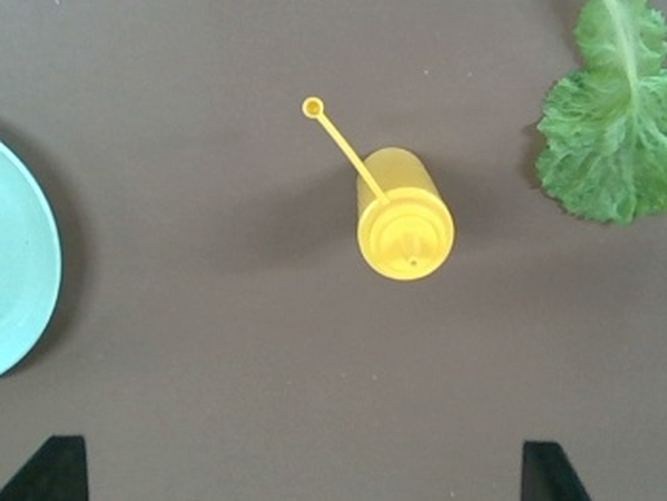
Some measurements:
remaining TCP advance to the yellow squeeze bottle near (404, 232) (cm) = 20
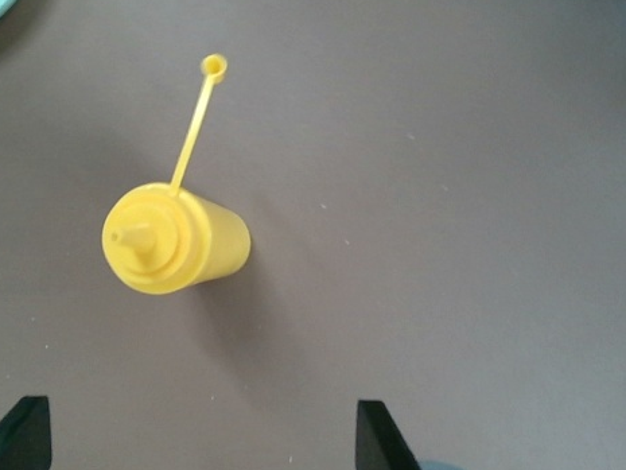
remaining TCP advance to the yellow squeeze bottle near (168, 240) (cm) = 5
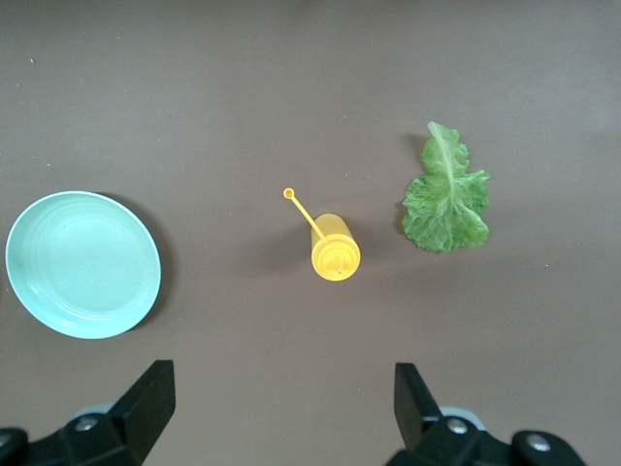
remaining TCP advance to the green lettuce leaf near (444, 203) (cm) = 32
